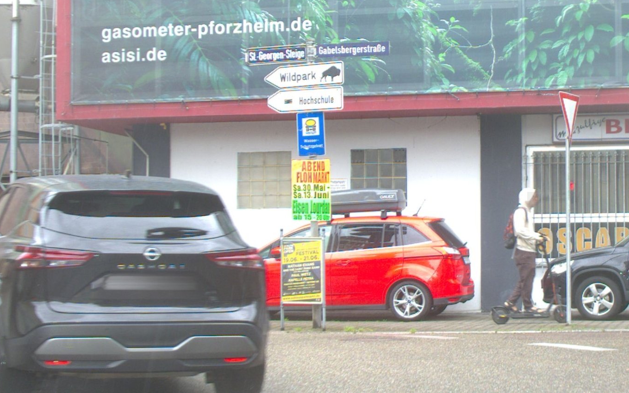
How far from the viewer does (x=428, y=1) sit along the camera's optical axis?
84.3ft

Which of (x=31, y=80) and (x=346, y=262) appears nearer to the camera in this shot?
(x=346, y=262)

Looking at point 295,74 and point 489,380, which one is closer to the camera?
point 489,380

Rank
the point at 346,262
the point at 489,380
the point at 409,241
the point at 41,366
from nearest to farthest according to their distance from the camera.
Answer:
1. the point at 41,366
2. the point at 489,380
3. the point at 409,241
4. the point at 346,262

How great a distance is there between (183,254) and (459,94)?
53.0 feet

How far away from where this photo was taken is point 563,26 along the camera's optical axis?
82.3 ft

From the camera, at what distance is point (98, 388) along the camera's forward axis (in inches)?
382

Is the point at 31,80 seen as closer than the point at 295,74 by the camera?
No

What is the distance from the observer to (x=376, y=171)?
26948mm

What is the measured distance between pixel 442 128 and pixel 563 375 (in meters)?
14.0

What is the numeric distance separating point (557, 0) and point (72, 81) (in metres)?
12.1

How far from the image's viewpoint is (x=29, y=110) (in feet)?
109

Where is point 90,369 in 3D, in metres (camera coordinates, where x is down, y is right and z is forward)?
(1.04, -1.35, 9.61)

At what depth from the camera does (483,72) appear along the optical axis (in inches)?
1000

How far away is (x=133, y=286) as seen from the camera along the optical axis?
9.68 meters

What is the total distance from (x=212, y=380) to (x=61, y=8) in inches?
971

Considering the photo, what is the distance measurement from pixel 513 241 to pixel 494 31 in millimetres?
4426

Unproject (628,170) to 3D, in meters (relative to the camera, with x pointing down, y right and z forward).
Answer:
(-0.42, 5.14, 25.81)

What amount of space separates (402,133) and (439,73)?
165 centimetres

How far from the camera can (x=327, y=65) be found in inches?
885

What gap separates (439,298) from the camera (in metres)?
24.4

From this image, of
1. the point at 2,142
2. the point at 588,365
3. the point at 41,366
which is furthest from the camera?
the point at 2,142

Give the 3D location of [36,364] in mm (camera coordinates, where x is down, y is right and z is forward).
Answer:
(1010, -1681, 9628)
